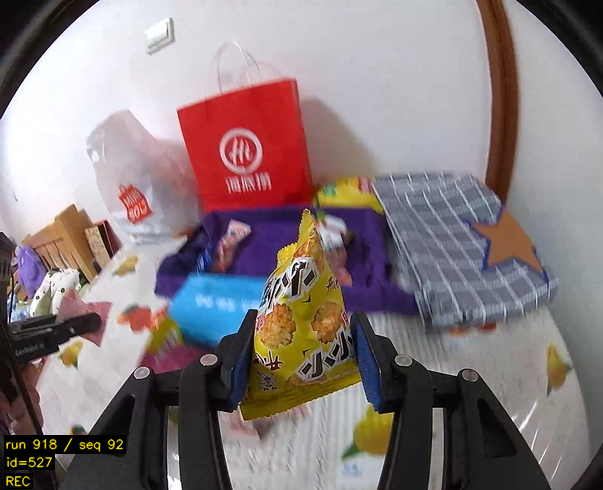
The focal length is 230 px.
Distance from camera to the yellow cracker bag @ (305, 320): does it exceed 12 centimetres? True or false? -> False
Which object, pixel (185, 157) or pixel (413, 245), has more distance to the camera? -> Pixel (185, 157)
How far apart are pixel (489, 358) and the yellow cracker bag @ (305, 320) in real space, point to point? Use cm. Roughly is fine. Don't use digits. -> Twenty-four centimetres
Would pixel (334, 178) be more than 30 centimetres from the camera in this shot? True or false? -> True
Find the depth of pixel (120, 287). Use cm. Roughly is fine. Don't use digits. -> Thirty-five centimetres
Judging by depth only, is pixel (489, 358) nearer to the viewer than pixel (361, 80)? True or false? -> True
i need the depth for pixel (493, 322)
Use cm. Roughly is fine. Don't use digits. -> Twenty-one centimetres
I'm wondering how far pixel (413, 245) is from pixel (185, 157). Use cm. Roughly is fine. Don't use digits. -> Fifty-four centimetres
